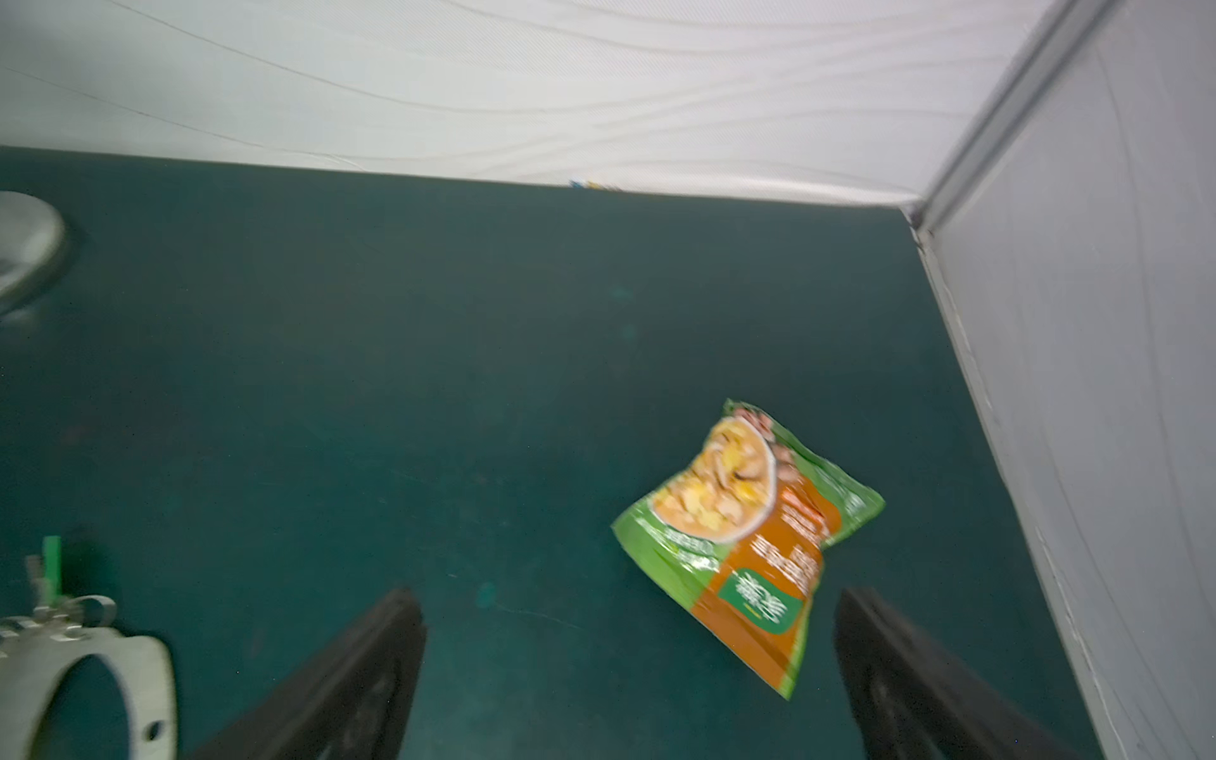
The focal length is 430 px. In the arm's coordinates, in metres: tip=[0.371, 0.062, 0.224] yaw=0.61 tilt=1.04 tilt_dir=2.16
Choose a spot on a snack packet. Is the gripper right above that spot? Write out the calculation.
Snack packet: at (728, 534)
Going straight down, the gripper lands at: (613, 647)
Gap right in the image ≈ 0.077 m
Gap up in the image ≈ 0.062 m
Image right, in the arm's axes = (cos(yaw), sin(yaw)) = (cos(0.61), sin(0.61)) = (0.820, 0.573)
Image up, in the arm's axes = (-sin(yaw), cos(yaw)) = (-0.573, 0.820)
Move = gap right × image right + gap up × image up = 0.077 × (0.820, 0.573) + 0.062 × (-0.573, 0.820) = (0.028, 0.095) m
Goal = tip + move = (0.371, 0.062) + (0.028, 0.095) = (0.399, 0.157) m
Length of the move = √(0.028² + 0.095²) = 0.099 m
Lined up (within 0.02 m)? 0.099 ≥ 0.02, so no
